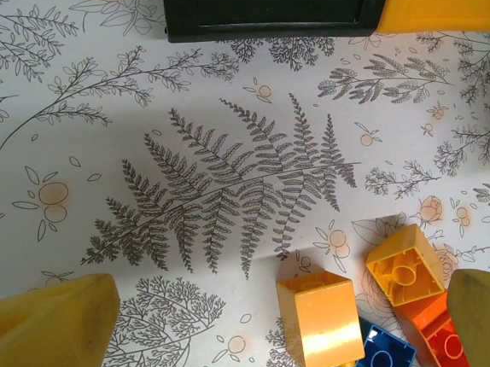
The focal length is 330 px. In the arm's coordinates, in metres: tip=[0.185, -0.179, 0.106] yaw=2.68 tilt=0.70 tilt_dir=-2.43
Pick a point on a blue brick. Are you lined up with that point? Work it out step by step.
Blue brick: at (384, 354)
Going straight down, the gripper lands at: (228, 259)
Error right in the image ≈ 0.082 m
Error up in the image ≈ -0.052 m
Image right, in the arm's axes = (cos(yaw), sin(yaw)) = (cos(2.68), sin(2.68)) = (-0.895, 0.445)
Image up, in the arm's axes = (-sin(yaw), cos(yaw)) = (-0.445, -0.895)
Move = error right * image right + error up * image up = 0.082 * (-0.895, 0.445) + (-0.052) * (-0.445, -0.895) = (-0.050, 0.083) m
Goal = tip + move = (0.185, -0.179) + (-0.050, 0.083) = (0.135, -0.096) m
Length of the move = sqrt((-0.050)^2 + 0.083^2) = 0.097 m
Lined up (within 0.02 m)? 0.097 >= 0.02, so no
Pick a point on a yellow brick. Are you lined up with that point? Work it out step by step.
Yellow brick: at (320, 318)
Going straight down, the gripper lands at: (228, 259)
Error right in the image ≈ 0.040 m
Error up in the image ≈ -0.027 m
Image right, in the arm's axes = (cos(yaw), sin(yaw)) = (cos(2.68), sin(2.68)) = (-0.895, 0.445)
Image up, in the arm's axes = (-sin(yaw), cos(yaw)) = (-0.445, -0.895)
Move = error right * image right + error up * image up = 0.040 * (-0.895, 0.445) + (-0.027) * (-0.445, -0.895) = (-0.024, 0.042) m
Goal = tip + move = (0.185, -0.179) + (-0.024, 0.042) = (0.161, -0.137) m
Length of the move = sqrt((-0.024)^2 + 0.042^2) = 0.048 m
Lined up (within 0.02 m)? 0.048 >= 0.02, so no
